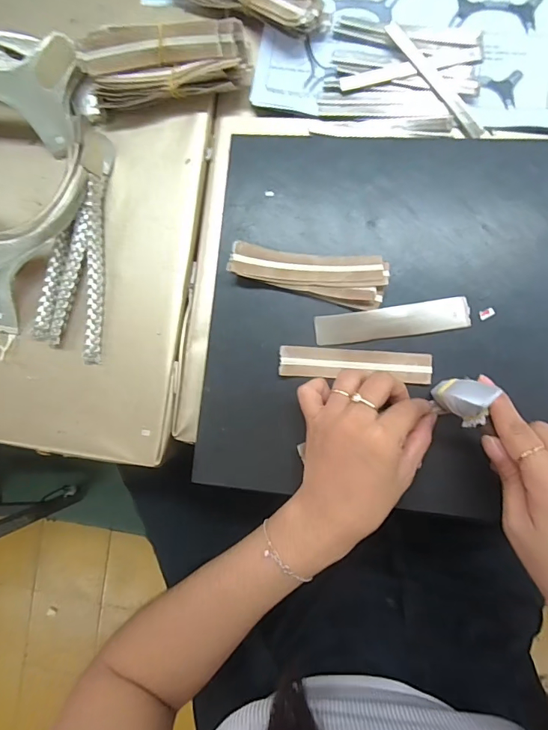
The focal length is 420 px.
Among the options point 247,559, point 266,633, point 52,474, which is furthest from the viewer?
point 52,474

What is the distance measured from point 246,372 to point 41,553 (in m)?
1.141

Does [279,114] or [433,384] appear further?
[279,114]

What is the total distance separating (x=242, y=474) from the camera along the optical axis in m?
0.354

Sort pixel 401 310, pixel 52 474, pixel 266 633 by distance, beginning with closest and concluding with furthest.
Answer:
pixel 401 310 → pixel 266 633 → pixel 52 474

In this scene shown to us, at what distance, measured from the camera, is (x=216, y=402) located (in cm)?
36.0

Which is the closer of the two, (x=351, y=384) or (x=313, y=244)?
(x=351, y=384)

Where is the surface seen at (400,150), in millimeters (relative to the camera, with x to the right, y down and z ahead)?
(105, -178, 350)

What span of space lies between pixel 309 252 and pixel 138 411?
0.209 meters

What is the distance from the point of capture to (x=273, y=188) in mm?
363

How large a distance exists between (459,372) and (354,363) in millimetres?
83

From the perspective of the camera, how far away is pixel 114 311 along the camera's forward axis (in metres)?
0.390

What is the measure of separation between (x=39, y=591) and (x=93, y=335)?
112.3 cm

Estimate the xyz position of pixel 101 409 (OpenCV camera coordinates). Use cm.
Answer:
(-16.0, 4.1, 39.1)

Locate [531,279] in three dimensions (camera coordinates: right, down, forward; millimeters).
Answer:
(202, -67, 331)

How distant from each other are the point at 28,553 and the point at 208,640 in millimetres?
1102

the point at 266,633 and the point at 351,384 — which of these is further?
the point at 266,633

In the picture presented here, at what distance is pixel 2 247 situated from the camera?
0.365 metres

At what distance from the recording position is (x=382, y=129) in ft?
1.205

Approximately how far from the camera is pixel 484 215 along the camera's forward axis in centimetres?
34.0

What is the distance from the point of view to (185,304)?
390 millimetres

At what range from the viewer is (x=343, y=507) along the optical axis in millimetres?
277

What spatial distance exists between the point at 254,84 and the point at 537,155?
0.248m
